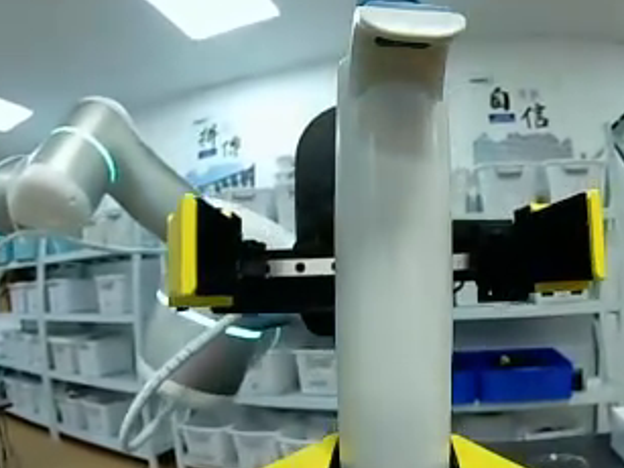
Q: the camera and the point at (x=220, y=11) less than 1m apart?
A: No
Q: Quick one: depth of the point at (x=90, y=41)?
A: Seen from the camera, the point at (x=90, y=41) lies at a depth of 2.40m.
Q: What is the depth value of the point at (x=299, y=64)?
A: The distance between the lens and the point at (x=299, y=64) is 2.86m.
Q: How distant is the point at (x=462, y=416) from the point at (x=507, y=5)?
A: The segment joining the point at (x=507, y=5) and the point at (x=462, y=416) has a length of 2.31m.
Q: What's the length of the vector from the point at (x=90, y=41) to the point at (x=37, y=414)?
A: Going straight from the point at (x=90, y=41) to the point at (x=37, y=414) covers 2.84m.
Q: please estimate depth for the point at (x=145, y=133)
A: In camera coordinates, the point at (x=145, y=133) has a depth of 3.30m.
Q: The point at (x=507, y=5) vs the point at (x=37, y=414), which is nearer the lens?
A: Between the point at (x=507, y=5) and the point at (x=37, y=414), the one closer to the camera is the point at (x=507, y=5).
